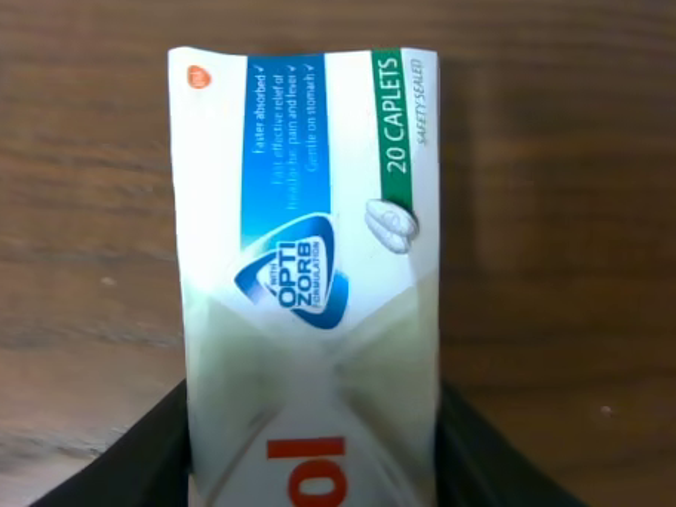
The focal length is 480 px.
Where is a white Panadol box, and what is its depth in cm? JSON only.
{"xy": [304, 131], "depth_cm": 7.9}
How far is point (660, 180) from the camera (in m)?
0.113
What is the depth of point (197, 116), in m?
0.080
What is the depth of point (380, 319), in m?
0.075
